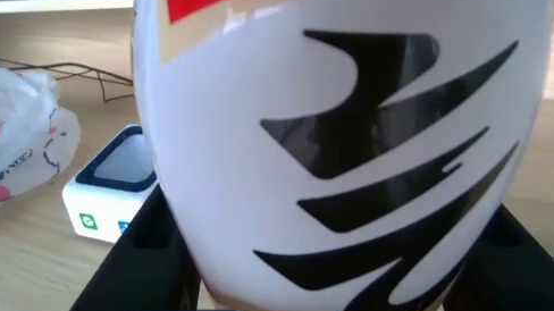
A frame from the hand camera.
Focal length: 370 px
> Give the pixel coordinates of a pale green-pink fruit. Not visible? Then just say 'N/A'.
N/A
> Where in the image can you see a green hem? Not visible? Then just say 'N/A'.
N/A
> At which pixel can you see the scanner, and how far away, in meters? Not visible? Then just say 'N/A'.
(110, 178), 0.352 m
